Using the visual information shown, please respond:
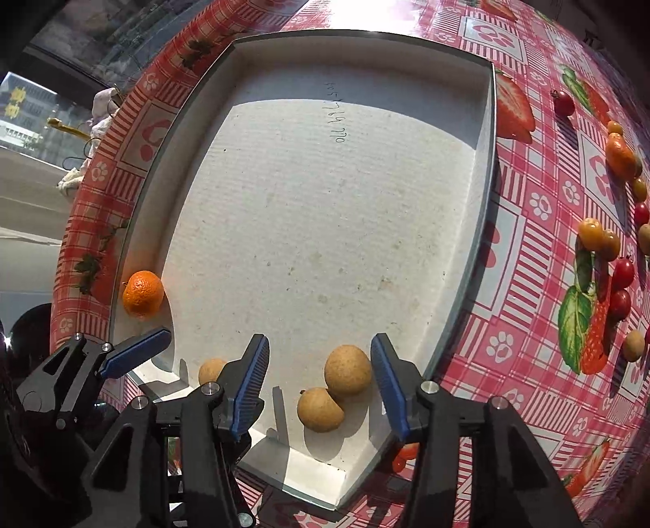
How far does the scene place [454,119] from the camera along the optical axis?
0.121m

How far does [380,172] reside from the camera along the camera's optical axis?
0.435ft

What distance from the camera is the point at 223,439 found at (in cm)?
6.3

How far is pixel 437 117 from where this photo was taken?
124 millimetres

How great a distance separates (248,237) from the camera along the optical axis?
0.152 meters

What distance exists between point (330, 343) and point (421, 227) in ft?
0.269

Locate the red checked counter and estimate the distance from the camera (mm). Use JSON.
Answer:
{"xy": [528, 228], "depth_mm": 112}

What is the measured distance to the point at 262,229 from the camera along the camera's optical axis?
0.150 m

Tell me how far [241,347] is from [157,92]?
9.54 inches

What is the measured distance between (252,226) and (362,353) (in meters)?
0.099

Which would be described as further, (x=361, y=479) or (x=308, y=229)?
(x=308, y=229)

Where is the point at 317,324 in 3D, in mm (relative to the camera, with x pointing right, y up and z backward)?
(-1, -26, -138)

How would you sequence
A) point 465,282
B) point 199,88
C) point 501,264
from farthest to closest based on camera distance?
point 199,88 > point 501,264 > point 465,282

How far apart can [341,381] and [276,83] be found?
21.6 centimetres

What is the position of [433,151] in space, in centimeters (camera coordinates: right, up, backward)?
(6.9, 7.5, -12.5)

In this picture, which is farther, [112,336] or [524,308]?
[112,336]

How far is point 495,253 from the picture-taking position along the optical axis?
11.8 cm

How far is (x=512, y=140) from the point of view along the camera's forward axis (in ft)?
0.374
